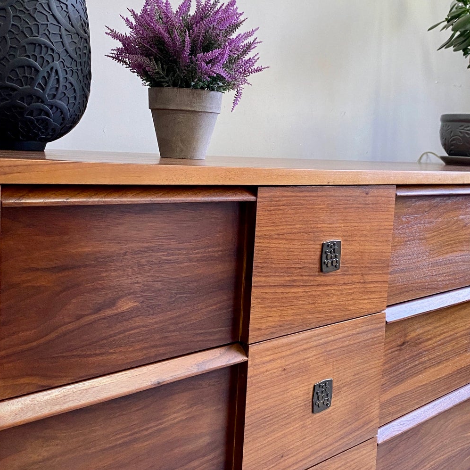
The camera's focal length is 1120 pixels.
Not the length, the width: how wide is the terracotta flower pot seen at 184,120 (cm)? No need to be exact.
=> 9 centimetres
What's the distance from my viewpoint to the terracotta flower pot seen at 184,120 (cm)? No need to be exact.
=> 149 centimetres
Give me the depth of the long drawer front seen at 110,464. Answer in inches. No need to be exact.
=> 52 inches
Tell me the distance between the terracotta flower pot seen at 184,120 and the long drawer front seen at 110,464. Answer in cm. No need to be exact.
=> 48 centimetres
